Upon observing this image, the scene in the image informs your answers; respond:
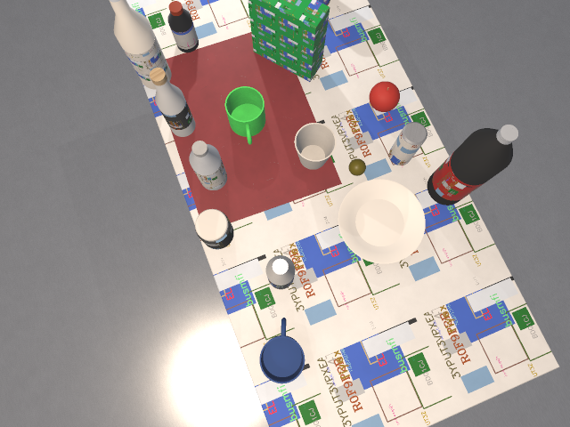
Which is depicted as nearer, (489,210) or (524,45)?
(489,210)

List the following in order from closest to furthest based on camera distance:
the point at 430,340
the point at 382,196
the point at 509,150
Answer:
the point at 509,150, the point at 430,340, the point at 382,196

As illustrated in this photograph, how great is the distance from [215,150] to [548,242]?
59.52 inches

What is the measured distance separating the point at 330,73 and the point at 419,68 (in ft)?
3.407

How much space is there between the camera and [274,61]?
1138mm

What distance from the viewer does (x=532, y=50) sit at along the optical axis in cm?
203.7

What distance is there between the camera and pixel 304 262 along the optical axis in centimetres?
102.6

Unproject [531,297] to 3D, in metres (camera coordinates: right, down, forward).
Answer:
(0.958, 0.327, 1.776)

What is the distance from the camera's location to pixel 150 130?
6.371 feet

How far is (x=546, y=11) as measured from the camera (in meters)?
2.085

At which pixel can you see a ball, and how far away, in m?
[357, 167], 1.040 m

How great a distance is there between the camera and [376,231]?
1039 millimetres

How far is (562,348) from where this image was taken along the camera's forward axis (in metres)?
1.731

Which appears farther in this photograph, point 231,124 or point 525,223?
point 525,223

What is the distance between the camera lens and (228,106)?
3.473 feet

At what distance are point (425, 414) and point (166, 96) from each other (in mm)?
847

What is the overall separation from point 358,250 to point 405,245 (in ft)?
0.353

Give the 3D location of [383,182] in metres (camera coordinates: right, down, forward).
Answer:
(0.226, -0.071, 1.048)
